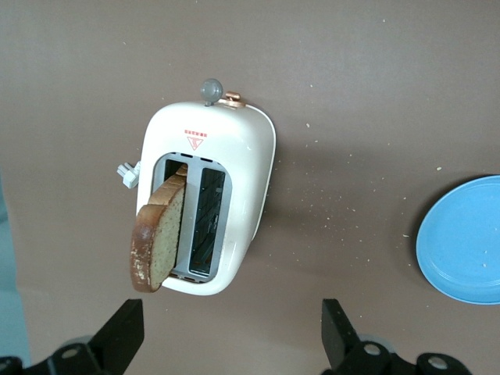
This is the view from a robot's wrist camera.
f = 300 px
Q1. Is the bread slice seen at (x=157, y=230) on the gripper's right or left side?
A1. left

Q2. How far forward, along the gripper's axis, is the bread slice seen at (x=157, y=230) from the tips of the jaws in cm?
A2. 11.2

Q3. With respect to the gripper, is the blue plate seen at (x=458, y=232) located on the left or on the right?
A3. right

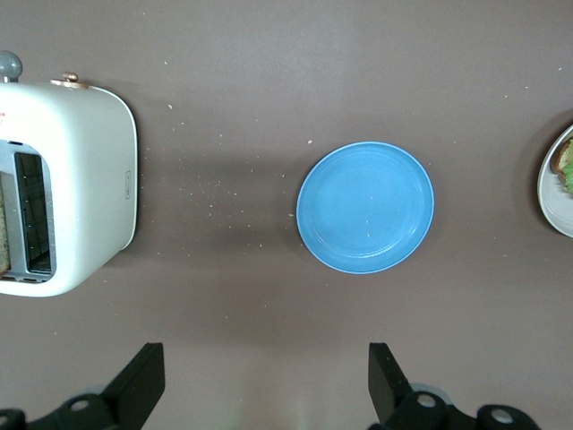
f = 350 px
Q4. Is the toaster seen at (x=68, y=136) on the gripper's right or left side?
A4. left

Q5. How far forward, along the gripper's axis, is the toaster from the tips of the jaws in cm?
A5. 17.7

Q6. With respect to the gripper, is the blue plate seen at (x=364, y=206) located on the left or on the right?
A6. right

